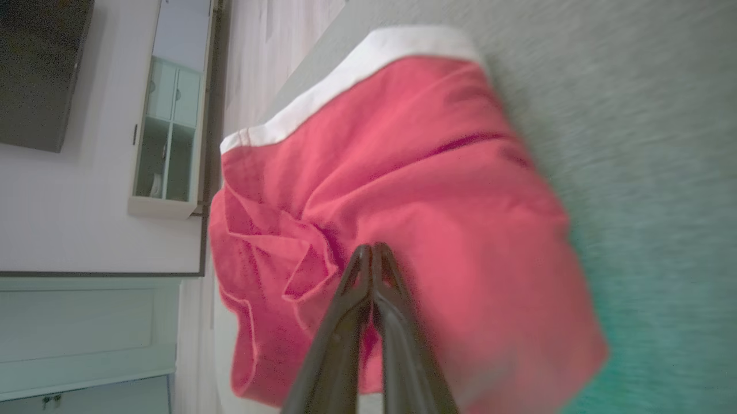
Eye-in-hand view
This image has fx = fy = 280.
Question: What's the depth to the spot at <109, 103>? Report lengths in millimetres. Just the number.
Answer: 1945

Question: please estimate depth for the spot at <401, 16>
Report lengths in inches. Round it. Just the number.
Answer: 7

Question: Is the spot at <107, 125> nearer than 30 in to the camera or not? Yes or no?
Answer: No

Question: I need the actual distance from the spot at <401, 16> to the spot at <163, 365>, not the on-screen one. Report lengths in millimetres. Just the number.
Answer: 3377

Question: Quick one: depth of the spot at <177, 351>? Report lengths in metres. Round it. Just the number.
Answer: 2.66

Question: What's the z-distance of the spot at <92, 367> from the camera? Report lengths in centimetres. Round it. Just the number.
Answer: 226

